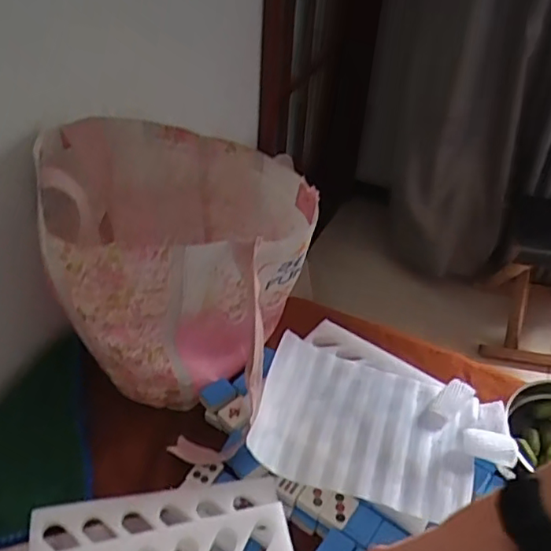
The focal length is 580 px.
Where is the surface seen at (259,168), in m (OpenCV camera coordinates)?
(-0.019, -0.125, 0.677)

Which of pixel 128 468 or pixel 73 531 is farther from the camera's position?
pixel 128 468

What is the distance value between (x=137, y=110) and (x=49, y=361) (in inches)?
27.57

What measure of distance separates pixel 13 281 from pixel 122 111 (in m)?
0.647

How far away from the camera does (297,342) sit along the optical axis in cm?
77.7

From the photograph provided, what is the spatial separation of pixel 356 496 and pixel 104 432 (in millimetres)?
329

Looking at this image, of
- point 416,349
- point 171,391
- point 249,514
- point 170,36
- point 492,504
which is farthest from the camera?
point 170,36

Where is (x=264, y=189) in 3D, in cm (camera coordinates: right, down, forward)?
(-1.4, -10.5, 70.4)

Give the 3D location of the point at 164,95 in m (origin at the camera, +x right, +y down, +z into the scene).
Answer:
(-0.229, -0.369, 1.185)

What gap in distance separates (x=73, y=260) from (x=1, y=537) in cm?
34.1

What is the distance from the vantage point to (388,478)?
2.169ft

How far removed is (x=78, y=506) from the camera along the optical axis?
24.36 inches

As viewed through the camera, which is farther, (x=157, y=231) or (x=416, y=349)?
(x=416, y=349)

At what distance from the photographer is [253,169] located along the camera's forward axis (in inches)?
26.74

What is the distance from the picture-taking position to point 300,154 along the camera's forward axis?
2.058m

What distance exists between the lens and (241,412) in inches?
29.12

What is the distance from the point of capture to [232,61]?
3.186 ft

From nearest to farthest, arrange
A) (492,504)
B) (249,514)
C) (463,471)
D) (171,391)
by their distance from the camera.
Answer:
1. (492,504)
2. (249,514)
3. (463,471)
4. (171,391)

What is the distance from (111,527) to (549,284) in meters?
1.768

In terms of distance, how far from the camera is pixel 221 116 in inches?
45.94

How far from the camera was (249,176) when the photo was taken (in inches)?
27.36

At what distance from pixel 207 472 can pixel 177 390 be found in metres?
0.112
